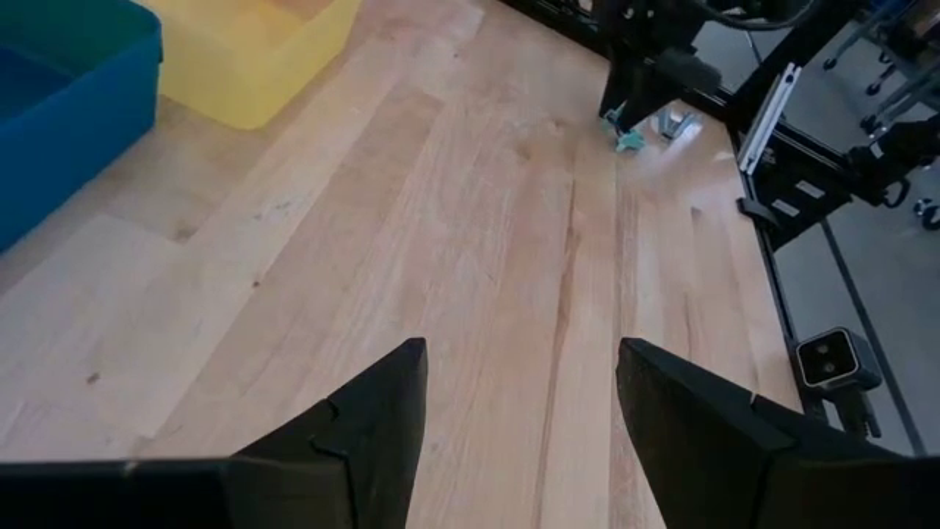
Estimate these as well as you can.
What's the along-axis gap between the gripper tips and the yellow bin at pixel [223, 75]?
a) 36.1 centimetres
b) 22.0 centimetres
b
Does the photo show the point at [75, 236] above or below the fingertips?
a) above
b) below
a
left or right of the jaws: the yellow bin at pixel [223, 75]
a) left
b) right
a
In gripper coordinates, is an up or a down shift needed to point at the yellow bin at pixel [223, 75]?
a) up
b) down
a
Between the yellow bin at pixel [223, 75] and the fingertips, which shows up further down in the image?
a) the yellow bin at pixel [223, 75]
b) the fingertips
b
